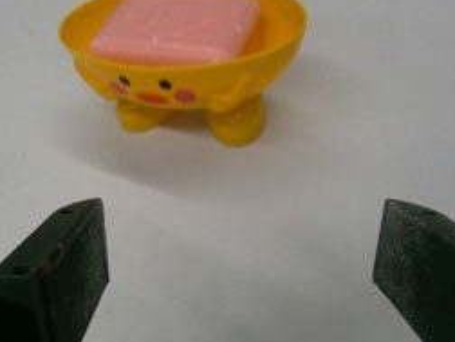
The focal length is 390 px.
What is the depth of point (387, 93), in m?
0.211
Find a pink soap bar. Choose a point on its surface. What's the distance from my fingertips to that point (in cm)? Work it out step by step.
Where the fingertips would meet: at (239, 232), depth ≈ 11.2 cm
Pink soap bar: at (165, 29), depth ≈ 18.5 cm
Forward = object depth - fingertip depth = 18.5 - 11.2 = 7.3 cm
Right of the fingertips ≈ -2.9 cm
Down from the fingertips ≈ -9.1 cm
Distance = sqrt(forward^2 + right^2 + down^2) = sqrt(7.3^2 + (-2.9)^2 + (-9.1)^2) = 12.0 cm
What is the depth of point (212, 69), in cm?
16.2
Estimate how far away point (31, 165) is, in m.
0.233
